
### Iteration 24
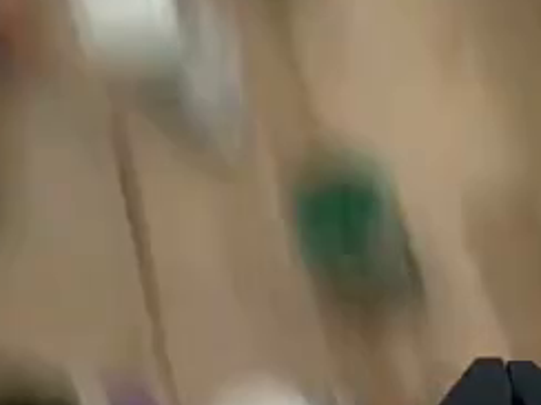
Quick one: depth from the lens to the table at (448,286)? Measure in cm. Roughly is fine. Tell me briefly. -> The camera is 35 centimeters from the table at (448,286).
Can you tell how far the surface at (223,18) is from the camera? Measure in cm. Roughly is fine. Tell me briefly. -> The camera is 44 centimeters from the surface at (223,18).
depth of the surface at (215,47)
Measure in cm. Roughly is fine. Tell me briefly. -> About 42 centimeters.

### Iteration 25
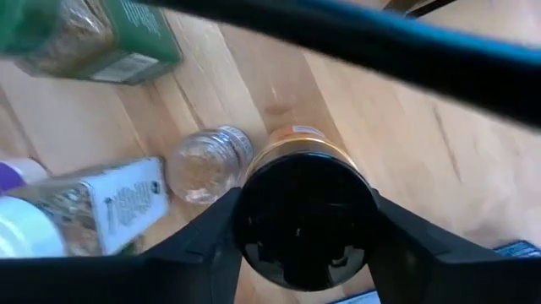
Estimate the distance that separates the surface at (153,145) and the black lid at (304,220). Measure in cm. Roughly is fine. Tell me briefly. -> That's roughly 16 centimeters.
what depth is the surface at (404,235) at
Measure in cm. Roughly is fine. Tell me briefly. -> Its depth is about 7 centimeters.
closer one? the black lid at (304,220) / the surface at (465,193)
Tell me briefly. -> The black lid at (304,220), it seems.
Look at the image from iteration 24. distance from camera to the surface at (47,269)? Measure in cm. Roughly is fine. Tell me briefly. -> About 42 centimeters.

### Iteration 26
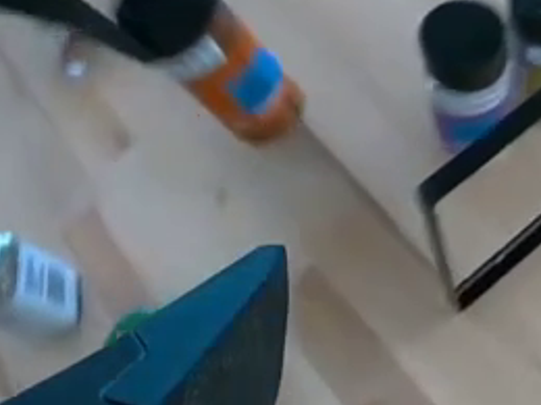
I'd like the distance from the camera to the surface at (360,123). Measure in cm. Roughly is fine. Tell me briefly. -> Roughly 45 centimeters from the viewpoint.
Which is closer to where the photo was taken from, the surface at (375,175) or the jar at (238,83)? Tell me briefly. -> the jar at (238,83)
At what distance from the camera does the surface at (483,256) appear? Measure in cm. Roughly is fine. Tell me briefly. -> Estimated at 38 centimeters.

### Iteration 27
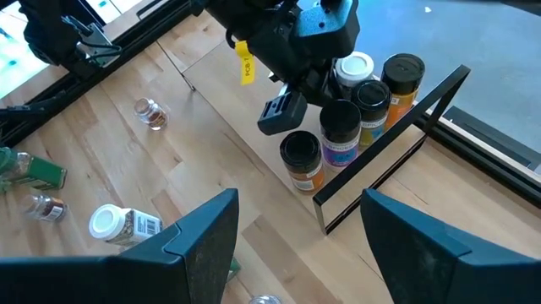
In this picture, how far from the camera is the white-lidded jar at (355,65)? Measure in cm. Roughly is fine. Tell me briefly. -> 33 centimeters.
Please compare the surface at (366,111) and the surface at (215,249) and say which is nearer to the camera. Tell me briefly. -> The closer one is the surface at (215,249).
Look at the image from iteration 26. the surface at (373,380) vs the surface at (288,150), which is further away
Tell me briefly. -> It's the surface at (288,150).
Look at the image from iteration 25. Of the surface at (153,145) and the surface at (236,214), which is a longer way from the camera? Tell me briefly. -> Farther: the surface at (153,145)
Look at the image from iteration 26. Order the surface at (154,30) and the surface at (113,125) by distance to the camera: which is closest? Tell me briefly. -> The surface at (154,30) sits closer.
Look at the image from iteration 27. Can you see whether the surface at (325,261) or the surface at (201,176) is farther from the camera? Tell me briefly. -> I'd go with the surface at (201,176).
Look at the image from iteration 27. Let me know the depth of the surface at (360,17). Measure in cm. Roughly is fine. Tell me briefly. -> Approximately 167 centimeters.
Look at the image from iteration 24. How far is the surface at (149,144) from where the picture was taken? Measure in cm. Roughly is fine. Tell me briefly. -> Roughly 43 centimeters from the viewpoint.
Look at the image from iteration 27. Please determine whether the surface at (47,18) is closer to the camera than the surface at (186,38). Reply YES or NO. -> YES
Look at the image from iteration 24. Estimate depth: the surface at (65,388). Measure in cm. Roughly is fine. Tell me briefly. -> 40 centimeters.
